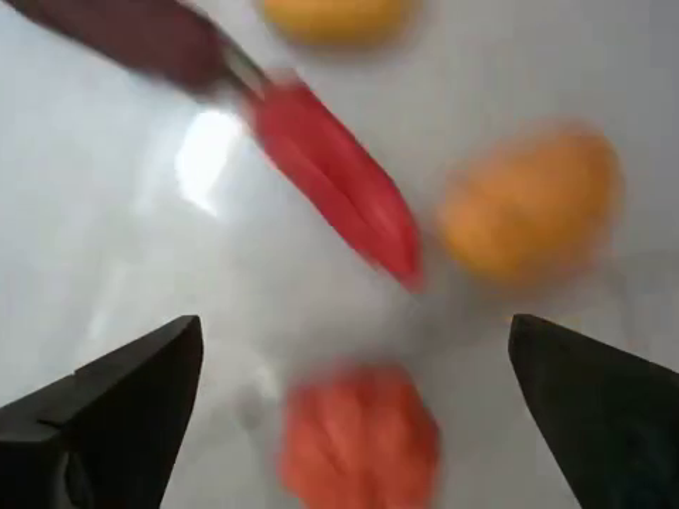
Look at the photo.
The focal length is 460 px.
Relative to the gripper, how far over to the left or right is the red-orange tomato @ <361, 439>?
Right: 1.2 cm.

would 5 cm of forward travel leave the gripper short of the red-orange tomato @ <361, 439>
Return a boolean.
True

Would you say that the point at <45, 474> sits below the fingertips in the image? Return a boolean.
True.

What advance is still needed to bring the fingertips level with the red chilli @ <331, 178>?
Approx. 13.8 cm.

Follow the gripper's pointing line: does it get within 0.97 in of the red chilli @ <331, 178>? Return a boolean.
True

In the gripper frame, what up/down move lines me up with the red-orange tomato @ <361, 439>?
Down: 10.1 cm.

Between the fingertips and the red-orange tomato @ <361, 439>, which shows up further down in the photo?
The red-orange tomato @ <361, 439>.

